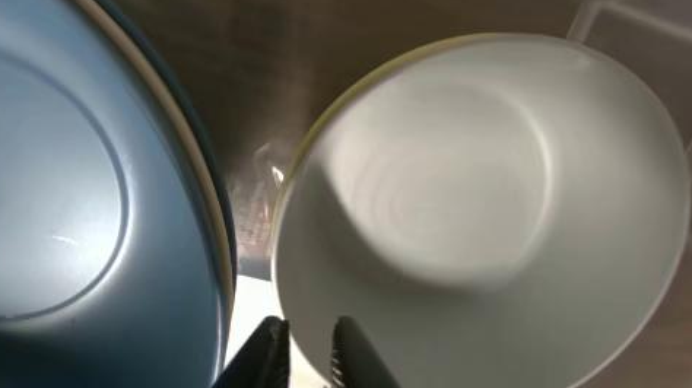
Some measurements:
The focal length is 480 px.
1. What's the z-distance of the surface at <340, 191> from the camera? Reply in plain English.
In camera coordinates, the surface at <340, 191> has a depth of 0.175 meters.
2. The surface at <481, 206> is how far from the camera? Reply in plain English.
The camera's distance to the surface at <481, 206> comes out to 0.184 meters.
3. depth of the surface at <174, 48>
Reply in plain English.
The surface at <174, 48> lies at roughly 0.163 meters from the camera.
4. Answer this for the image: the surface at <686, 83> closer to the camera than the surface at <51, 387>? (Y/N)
N
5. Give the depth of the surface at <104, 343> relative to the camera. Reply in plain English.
The camera depth at the surface at <104, 343> is 0.149 meters.
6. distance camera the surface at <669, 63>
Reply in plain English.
From where the picture was taken, the surface at <669, 63> is about 0.195 meters away.
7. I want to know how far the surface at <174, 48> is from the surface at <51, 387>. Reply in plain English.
The straight-line distance between the surface at <174, 48> and the surface at <51, 387> is 0.122 meters.
